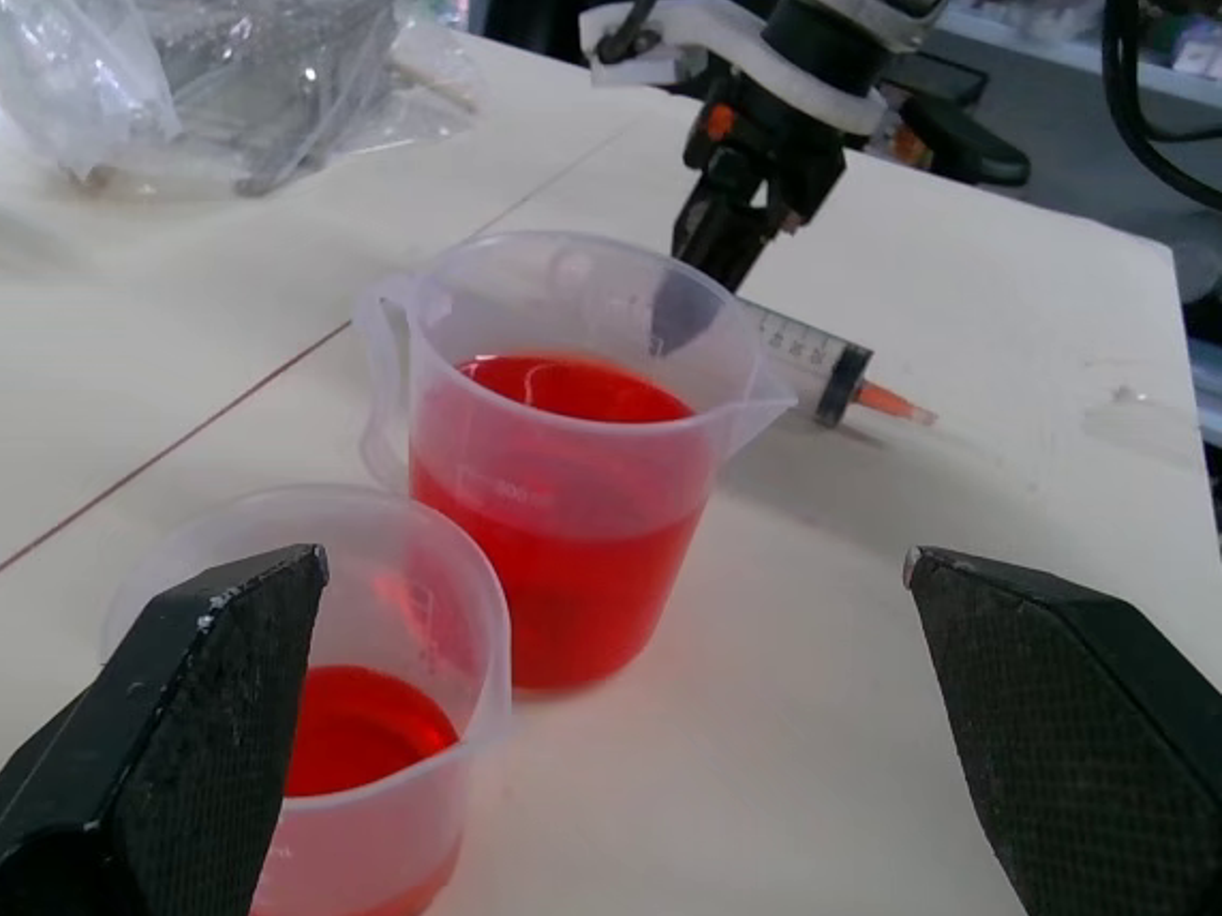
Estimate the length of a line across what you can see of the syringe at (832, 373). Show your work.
Actual size: about 3.4 cm
Opposite edges: (814, 419), (845, 341)
Size in the image = sqrt((845 - 814)^2 + (419 - 341)^2) = 84 px
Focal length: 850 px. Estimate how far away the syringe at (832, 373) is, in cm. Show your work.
Distance = focal length * actual size / size in the image = 850 * 3.4 / 84 = 34.4 cm
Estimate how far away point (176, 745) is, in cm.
6.3
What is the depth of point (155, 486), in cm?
28.5
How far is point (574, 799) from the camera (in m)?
0.215
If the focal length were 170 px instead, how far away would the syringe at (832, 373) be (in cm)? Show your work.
Distance = focal length * actual size / size in the image = 170 * 3.4 / 84 = 6.9 cm
